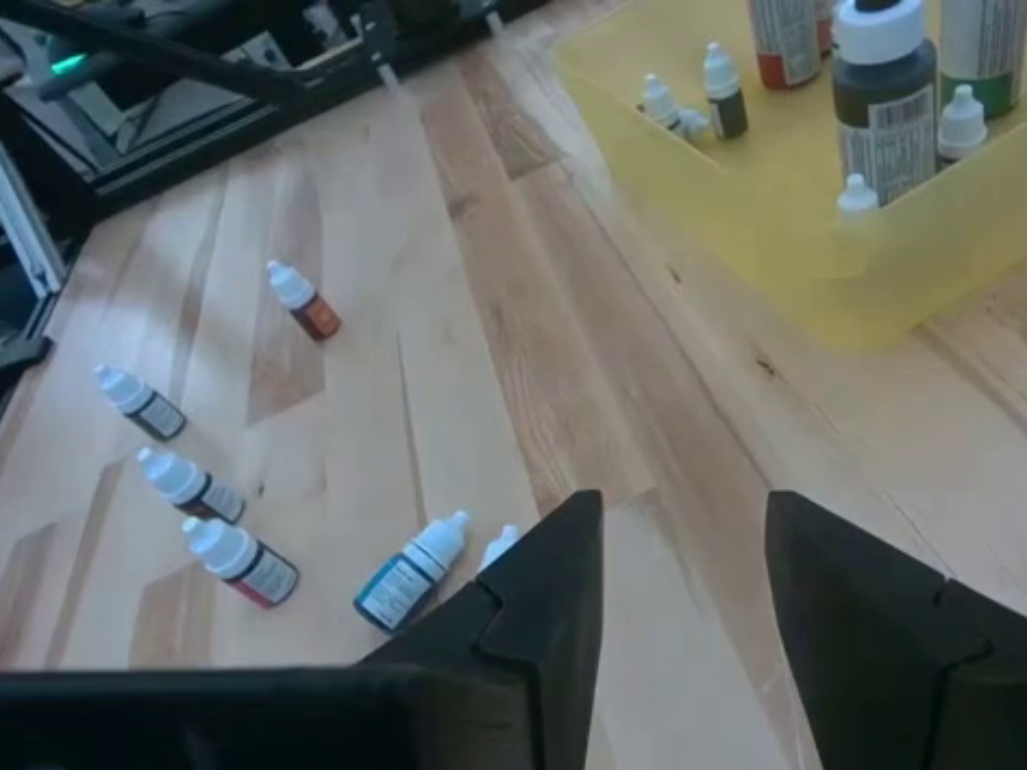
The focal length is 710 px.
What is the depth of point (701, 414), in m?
0.270
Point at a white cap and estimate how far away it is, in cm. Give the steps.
Location: (880, 35)
Edge pixels: (834, 32), (923, 32)
Size in the image = 923 - 834 = 89 px
True size ≈ 3.0 cm
Distance = focal length × true size / size in the image = 710 × 3.0 / 89 = 23.9 cm
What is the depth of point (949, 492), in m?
0.218
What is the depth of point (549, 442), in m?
0.286
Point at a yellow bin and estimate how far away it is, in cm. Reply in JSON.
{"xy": [860, 279], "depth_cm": 23.0}
